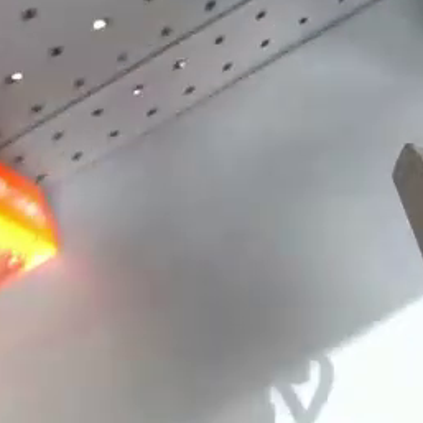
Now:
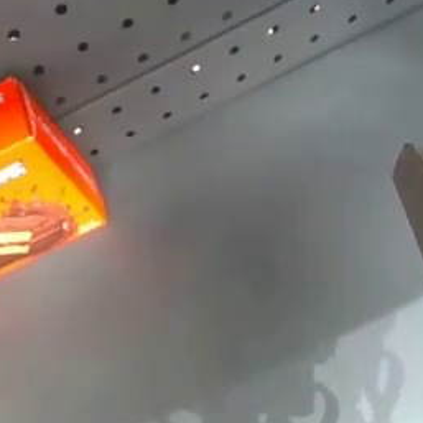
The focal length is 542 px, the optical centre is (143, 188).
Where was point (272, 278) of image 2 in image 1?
[228, 309]
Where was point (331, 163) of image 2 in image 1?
[286, 180]
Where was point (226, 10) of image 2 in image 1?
[164, 26]
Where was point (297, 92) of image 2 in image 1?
[249, 102]
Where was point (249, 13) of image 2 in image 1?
[190, 27]
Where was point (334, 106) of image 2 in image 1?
[288, 116]
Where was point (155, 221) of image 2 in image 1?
[107, 249]
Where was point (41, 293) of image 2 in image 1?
out of view
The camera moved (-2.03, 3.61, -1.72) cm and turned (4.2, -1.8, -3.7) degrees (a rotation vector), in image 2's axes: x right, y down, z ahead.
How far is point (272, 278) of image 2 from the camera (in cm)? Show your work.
Match in image 1: (228, 309)
Lens distortion: small
Without the rotation = (228, 309) rotated by (-4.2, 1.8, 3.7) degrees = (238, 358)
Disparity in y = 358 - 278 = 80 px
Pixels from centre = 358 - 188 = 170 px
Depth = (focal length * move down - pixels from centre * move ahead) / disparity = (542 * 3.61 - 170 * (-1.72)) / 80 = (1956.62 - (-292.4)) / 80 = 2249.02 / 80 = 28.1 cm
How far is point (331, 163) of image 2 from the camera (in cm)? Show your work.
Match in image 1: (286, 180)
Lens distortion: small
Without the rotation = (286, 180) rotated by (-4.2, 1.8, 3.7) degrees = (304, 230)
Disparity in y = 230 - 163 = 67 px
Pixels from centre = 230 - 188 = 42 px
Depth = (focal length * move down - pixels from centre * move ahead) / disparity = (542 * 3.61 - 42 * (-1.72)) / 67 = (1956.62 - (-72.24)) / 67 = 2028.86 / 67 = 30.3 cm
